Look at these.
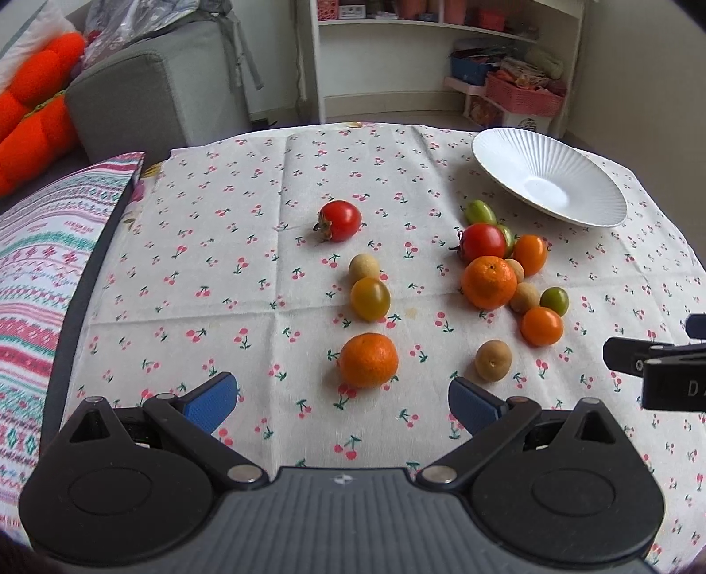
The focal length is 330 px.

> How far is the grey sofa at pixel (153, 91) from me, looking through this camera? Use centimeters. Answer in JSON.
{"value_cm": 34.3}
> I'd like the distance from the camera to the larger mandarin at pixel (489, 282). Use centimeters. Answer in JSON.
{"value_cm": 22.9}
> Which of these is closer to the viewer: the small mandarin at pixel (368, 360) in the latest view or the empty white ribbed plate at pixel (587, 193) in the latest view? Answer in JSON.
{"value": "small mandarin"}
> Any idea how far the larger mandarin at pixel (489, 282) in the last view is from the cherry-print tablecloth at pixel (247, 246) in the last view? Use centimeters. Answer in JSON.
{"value_cm": 21.5}
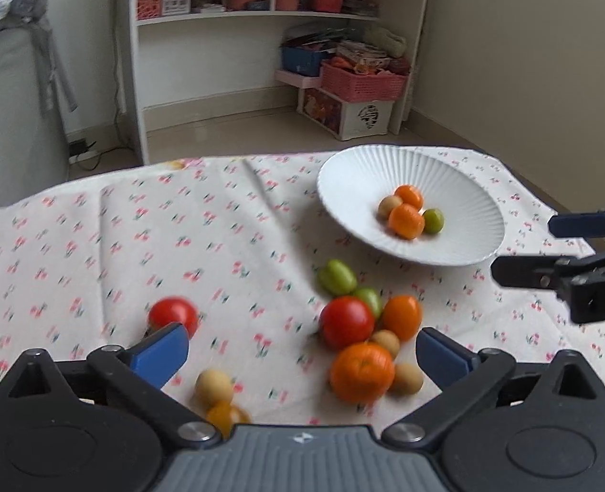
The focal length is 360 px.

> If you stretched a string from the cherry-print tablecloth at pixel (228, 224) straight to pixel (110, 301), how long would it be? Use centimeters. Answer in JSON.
{"value_cm": 14.1}
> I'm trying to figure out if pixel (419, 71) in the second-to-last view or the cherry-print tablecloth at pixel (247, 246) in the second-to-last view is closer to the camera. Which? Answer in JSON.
{"value": "cherry-print tablecloth at pixel (247, 246) in the second-to-last view"}
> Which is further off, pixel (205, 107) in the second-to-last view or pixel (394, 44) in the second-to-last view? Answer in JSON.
{"value": "pixel (394, 44) in the second-to-last view"}
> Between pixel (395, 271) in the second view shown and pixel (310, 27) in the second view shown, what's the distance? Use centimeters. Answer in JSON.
{"value_cm": 130.4}
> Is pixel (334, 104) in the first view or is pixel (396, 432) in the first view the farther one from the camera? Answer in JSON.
{"value": "pixel (334, 104) in the first view"}
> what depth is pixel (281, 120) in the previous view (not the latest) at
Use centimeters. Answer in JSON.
{"value_cm": 117.8}
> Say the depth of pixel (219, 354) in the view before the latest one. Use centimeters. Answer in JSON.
{"value_cm": 22.9}
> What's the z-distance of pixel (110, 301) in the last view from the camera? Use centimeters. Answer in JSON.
{"value_cm": 26.9}
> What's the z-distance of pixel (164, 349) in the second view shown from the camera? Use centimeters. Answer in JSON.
{"value_cm": 11.6}
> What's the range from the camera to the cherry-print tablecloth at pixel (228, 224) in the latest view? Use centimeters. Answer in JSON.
{"value_cm": 35.5}
